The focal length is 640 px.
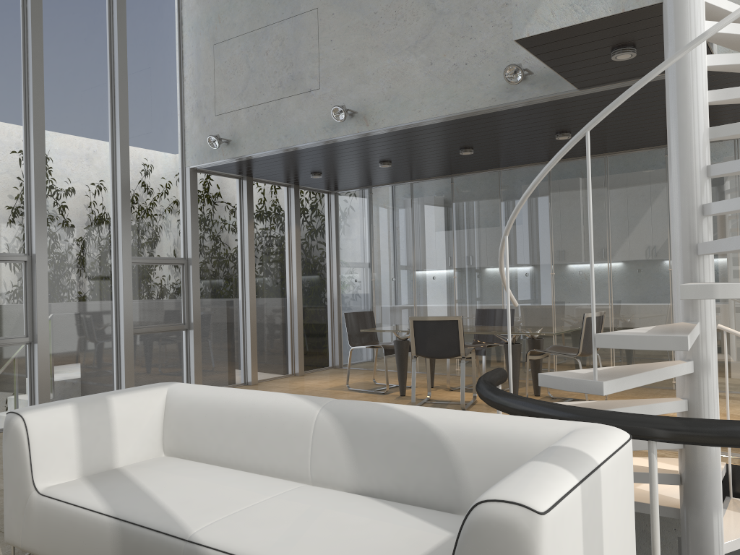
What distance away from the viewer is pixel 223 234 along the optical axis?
8086 mm

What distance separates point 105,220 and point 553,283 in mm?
5178

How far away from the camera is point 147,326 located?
7.13 metres

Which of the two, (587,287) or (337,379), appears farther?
(337,379)

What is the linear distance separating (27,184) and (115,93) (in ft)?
4.65

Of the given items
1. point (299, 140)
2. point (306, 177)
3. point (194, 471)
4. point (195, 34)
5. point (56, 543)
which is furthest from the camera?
point (306, 177)

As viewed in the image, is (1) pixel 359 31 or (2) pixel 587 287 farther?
(2) pixel 587 287

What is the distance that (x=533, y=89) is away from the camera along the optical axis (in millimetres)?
5122

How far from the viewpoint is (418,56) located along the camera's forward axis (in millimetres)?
5732

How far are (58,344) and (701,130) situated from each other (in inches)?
228

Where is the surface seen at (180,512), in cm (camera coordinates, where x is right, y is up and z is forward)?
(-72, -90, 244)

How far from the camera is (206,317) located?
7.81 metres

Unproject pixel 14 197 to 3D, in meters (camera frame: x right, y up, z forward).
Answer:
(-3.32, 0.75, 6.00)

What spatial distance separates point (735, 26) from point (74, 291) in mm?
5969

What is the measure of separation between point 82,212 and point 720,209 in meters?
5.77

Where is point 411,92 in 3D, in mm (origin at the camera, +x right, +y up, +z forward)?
(375, 1671, 5778)

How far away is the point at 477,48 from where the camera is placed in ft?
17.7

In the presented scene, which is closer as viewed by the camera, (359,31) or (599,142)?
(359,31)

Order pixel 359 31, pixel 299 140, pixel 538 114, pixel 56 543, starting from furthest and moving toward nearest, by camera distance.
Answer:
pixel 299 140, pixel 359 31, pixel 538 114, pixel 56 543

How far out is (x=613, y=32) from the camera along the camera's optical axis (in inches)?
150

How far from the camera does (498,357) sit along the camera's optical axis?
27.2 ft

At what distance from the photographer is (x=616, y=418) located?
2515 mm

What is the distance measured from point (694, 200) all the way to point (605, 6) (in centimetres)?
121
